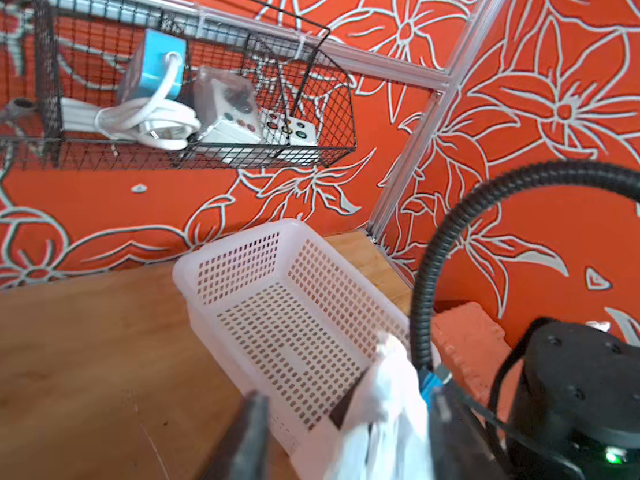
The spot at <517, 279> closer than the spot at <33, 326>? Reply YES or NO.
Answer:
NO.
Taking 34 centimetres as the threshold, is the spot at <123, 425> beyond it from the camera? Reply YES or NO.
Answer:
YES.
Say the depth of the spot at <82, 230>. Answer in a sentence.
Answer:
It's roughly 58.8 centimetres from the lens.
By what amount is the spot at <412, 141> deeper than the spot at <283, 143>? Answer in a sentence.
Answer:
I'd say 38.7 centimetres.
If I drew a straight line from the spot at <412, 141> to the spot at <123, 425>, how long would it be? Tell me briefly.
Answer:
Somewhere around 72.4 centimetres.
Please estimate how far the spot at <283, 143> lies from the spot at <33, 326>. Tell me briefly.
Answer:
Roughly 38.7 centimetres in a straight line.
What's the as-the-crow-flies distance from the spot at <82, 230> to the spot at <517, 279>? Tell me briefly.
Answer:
Roughly 76.0 centimetres.
